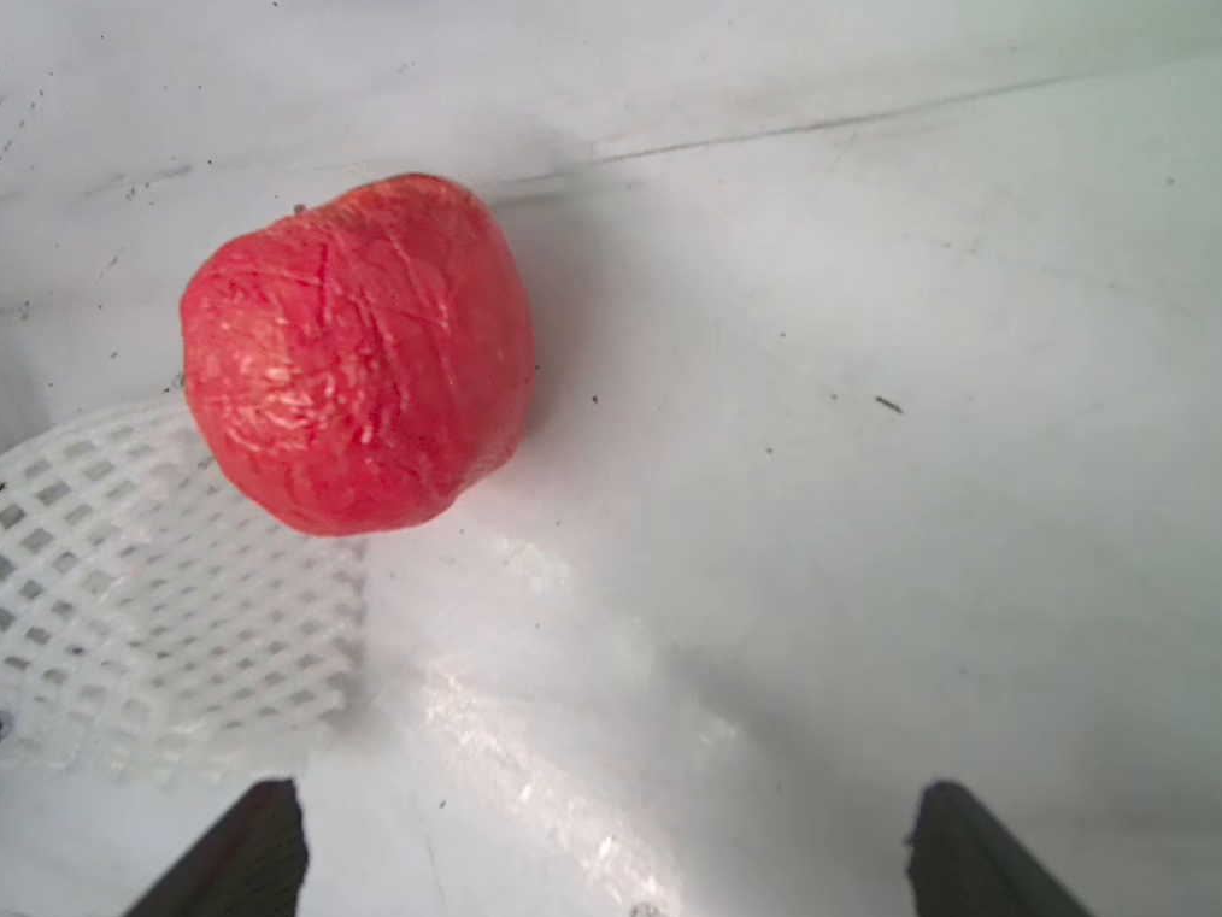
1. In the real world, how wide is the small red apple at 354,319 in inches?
2.1
